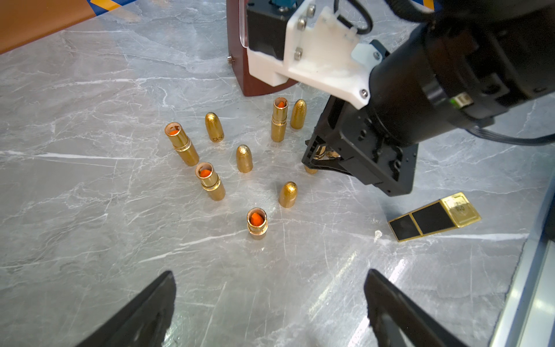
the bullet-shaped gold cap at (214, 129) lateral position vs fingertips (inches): left by 2.7
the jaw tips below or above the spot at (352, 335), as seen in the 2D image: above
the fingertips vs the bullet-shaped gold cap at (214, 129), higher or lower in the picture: lower
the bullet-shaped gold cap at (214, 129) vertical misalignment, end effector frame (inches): up by 0.8
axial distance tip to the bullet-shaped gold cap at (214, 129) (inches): 6.8
